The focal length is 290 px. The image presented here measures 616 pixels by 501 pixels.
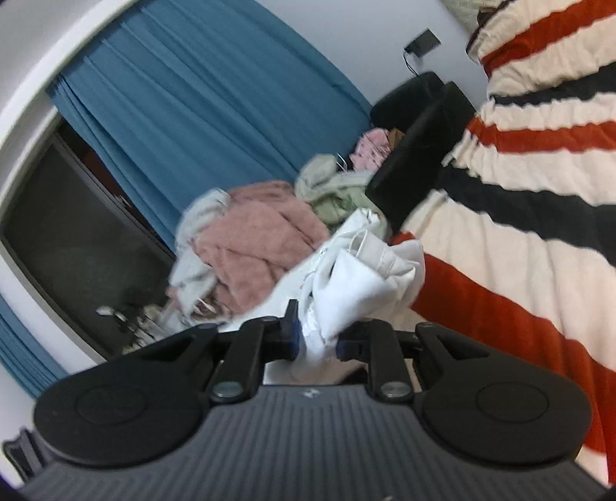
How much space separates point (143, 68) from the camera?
1.199 metres

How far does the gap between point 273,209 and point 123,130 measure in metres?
1.010

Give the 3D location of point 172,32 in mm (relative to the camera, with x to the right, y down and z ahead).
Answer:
(-826, -1216, 1198)

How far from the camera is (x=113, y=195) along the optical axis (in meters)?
1.392

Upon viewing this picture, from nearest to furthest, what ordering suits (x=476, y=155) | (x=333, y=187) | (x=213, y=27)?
(x=476, y=155) < (x=333, y=187) < (x=213, y=27)

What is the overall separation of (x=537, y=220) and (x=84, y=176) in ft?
6.630

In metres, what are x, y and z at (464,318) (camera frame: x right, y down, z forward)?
(0.185, 0.097, 0.304)

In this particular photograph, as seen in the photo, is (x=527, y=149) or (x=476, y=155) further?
(x=476, y=155)

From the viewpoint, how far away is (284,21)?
1351 millimetres

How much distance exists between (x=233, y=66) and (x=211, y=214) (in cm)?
91.9

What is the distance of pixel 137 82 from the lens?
120.3cm

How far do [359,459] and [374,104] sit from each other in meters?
1.615

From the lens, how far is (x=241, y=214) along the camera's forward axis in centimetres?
103.7

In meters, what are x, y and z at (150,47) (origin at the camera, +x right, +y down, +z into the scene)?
(-0.939, -1.111, 1.175)

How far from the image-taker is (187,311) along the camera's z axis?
40.44 inches

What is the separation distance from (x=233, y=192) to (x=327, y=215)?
0.457 metres

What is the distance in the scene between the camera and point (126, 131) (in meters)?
1.213

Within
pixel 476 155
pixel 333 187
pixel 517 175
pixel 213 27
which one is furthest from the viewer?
pixel 213 27

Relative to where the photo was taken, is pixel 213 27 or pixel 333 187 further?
pixel 213 27

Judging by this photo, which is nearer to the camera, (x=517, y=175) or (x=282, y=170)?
(x=517, y=175)

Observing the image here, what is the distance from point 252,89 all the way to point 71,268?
1579 millimetres

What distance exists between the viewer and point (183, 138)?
4.369 feet

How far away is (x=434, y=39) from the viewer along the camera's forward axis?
876mm
